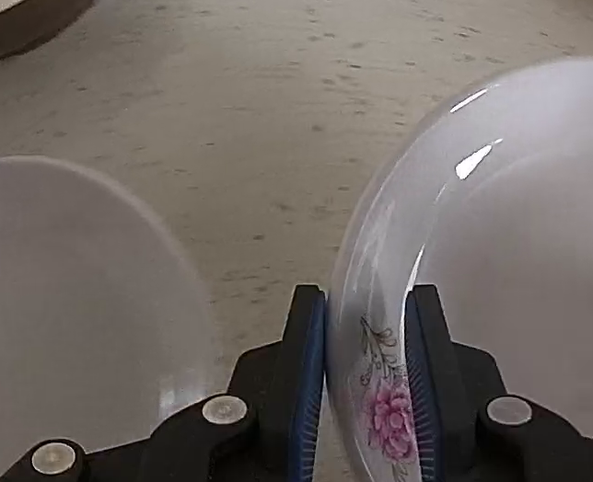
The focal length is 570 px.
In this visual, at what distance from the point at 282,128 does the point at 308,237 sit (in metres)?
0.049

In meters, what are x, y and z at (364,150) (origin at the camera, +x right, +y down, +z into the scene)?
(0.027, -0.036, 0.221)

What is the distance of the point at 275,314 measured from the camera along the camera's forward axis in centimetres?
19.7

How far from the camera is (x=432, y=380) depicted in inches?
3.46

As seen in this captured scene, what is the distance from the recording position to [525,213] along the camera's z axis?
140 mm

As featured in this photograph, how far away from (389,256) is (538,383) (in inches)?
2.15

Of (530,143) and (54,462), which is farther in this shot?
(530,143)

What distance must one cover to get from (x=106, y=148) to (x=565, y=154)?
175 mm

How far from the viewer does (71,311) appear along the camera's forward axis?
18.3cm

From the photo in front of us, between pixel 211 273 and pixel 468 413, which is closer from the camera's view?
pixel 468 413

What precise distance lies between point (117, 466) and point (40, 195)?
131 mm

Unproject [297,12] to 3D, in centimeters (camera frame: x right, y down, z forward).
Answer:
(-0.1, -10.6, 25.0)

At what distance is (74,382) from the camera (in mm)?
179

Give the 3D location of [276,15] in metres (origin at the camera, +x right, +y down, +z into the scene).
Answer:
(-0.011, -0.105, 0.250)

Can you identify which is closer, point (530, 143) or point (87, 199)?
point (530, 143)

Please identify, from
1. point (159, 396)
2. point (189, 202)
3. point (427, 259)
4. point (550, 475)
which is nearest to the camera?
point (550, 475)

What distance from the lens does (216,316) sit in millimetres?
198

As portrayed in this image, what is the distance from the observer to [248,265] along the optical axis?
0.670ft

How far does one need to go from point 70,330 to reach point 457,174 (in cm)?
13.5

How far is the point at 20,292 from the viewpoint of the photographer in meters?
0.186

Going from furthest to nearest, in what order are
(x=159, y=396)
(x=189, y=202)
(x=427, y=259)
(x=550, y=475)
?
1. (x=189, y=202)
2. (x=159, y=396)
3. (x=427, y=259)
4. (x=550, y=475)

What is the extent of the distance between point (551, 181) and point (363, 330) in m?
0.066

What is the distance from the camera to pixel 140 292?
0.180 meters
